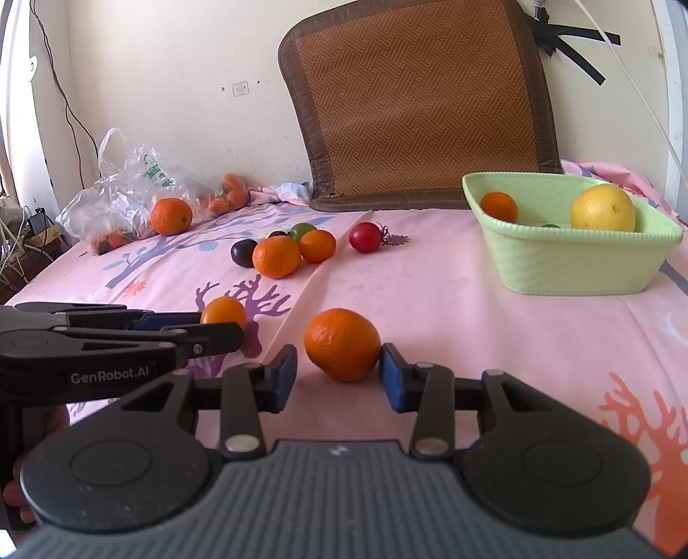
Prompt: Depth reading at the spot at <458, 67>? A rough figure will do. Tell me briefly.
Response: Close to 0.35 meters.

Prompt: Tell me if the spot at <496, 500> is nearer to the camera than 0.02 meters. Write 1 for yes and 0 for no.
Response: 0

Prompt: Estimate how far the spot at <421, 111> lies from the spot at <131, 296> in the physical scene. A rough figure will do. Tell me briefly.
Response: Straight line: 0.43 meters.

Prompt: Tell me the distance from the viewpoint to the spot at <360, 414>. A rough figure will do. Answer in a sentence.
Response: The spot at <360, 414> sits about 0.14 meters away.

Prompt: Can you tell how far the spot at <356, 81> is from the camera? A rough figure will do. Answer in a sentence.
Response: I'd say 0.41 meters.

Prompt: the depth at the spot at <421, 111>? A rough figure will do. Tell me briefly.
Response: 0.40 meters from the camera.

